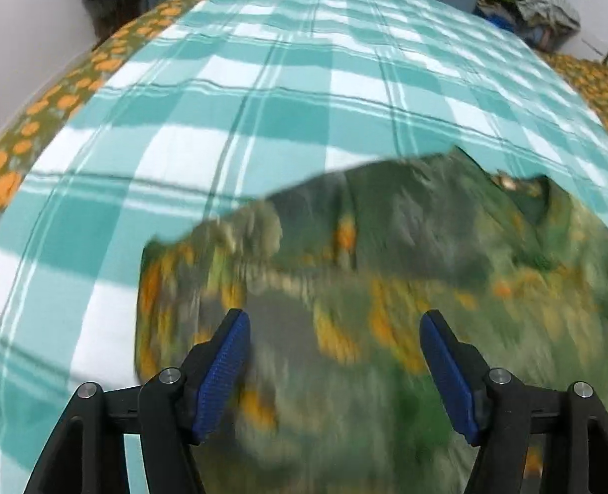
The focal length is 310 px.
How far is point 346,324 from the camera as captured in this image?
172mm

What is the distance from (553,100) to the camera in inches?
19.99

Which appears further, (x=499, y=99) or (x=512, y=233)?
(x=499, y=99)

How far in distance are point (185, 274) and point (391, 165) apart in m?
0.178

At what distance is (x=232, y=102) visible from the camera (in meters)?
0.318

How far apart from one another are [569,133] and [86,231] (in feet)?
2.670

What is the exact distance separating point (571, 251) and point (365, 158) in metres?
0.242

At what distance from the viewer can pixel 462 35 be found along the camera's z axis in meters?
0.642

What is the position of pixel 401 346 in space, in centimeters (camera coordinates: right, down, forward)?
(5.7, 6.0, 16.7)

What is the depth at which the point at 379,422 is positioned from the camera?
5.70 inches

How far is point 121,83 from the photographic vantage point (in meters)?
0.328

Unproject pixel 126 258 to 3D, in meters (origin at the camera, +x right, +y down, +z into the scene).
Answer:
(-0.138, 0.010, 0.205)

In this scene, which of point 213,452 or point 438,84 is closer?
point 213,452

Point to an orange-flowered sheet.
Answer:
(3,185)

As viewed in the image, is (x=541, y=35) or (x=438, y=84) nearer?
(x=438, y=84)

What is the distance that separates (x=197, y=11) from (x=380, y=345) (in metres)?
0.752

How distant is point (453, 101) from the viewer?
1.271 ft

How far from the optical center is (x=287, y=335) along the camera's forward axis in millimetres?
166
